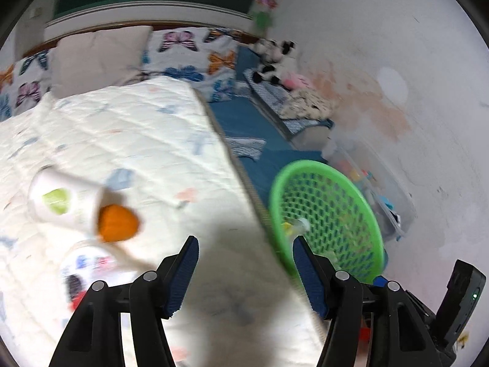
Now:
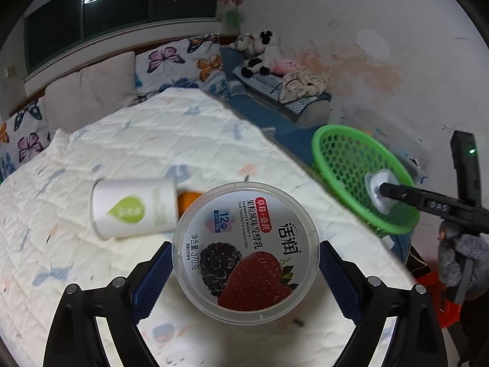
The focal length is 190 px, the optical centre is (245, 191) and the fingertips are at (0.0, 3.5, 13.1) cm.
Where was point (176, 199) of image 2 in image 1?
[100, 206]
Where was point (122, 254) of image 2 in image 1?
[52, 243]
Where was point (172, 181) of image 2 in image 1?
[101, 187]
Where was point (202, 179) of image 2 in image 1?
[139, 192]
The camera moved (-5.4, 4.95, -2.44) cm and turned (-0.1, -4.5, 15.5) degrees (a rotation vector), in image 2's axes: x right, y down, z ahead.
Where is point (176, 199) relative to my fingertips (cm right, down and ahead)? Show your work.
Same point in image 1: (100, 206)
Lens distortion: too large to triangulate
Depth ≈ 17.0 cm
Right of the camera ≈ -6.4 cm
Down from the camera ≈ 0.7 cm
Offset = (right, down, depth) - fingertips = (-6.4, 0.7, 17.0) - (0.0, 3.5, 13.1) = (-6.4, -2.8, 3.9) cm
Between the fingers? no
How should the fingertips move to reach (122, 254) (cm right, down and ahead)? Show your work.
Same point in image 1: (52, 243)
Lens distortion: too large to triangulate
Depth ≈ 16.6 cm
Right of the camera ≈ -13.3 cm
Down from the camera ≈ 6.8 cm
Offset = (right, down, depth) - fingertips = (-13.3, 6.8, 16.6) - (0.0, 3.5, 13.1) = (-13.3, 3.3, 3.5) cm
Between the fingers? no
